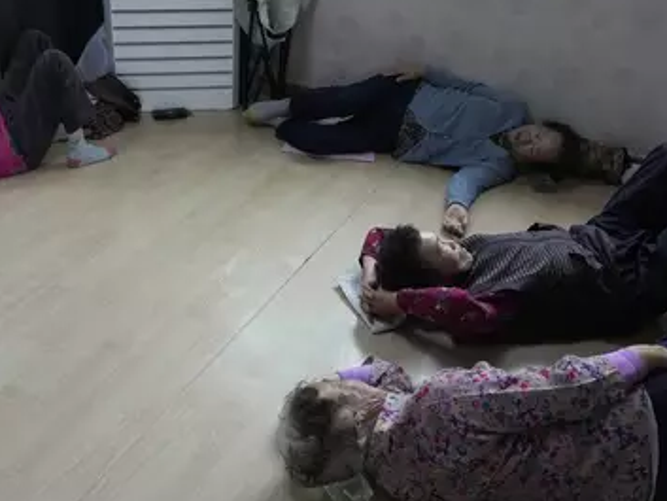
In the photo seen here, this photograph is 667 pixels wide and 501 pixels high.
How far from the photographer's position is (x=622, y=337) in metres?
2.13

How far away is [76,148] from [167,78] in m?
0.57

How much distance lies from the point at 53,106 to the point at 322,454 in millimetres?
1779

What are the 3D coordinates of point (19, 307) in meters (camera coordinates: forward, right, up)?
(2.06, -0.81, -0.15)

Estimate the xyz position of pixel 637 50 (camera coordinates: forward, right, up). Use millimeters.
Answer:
(2837, 998, 659)

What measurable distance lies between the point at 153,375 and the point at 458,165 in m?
1.45

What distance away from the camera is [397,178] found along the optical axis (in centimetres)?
286

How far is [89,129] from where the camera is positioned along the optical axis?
118 inches

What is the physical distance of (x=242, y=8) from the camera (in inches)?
124

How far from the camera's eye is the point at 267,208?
2.62 metres

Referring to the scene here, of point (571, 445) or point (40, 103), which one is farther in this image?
point (40, 103)

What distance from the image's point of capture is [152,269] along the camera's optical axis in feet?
7.41

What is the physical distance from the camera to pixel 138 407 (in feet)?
5.86

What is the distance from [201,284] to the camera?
2.21m

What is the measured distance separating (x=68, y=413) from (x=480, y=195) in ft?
5.19

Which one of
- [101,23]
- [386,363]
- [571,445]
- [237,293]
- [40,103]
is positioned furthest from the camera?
[101,23]

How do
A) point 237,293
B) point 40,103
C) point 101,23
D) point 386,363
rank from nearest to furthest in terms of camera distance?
point 386,363 → point 237,293 → point 40,103 → point 101,23

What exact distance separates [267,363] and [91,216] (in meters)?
0.89

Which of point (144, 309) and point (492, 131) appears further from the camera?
point (492, 131)

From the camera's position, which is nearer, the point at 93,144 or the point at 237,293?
the point at 237,293

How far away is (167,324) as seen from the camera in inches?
80.7

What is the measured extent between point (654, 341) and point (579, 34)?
123 cm

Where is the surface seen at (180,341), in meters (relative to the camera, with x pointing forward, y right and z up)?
(2.00, -0.38, -0.22)
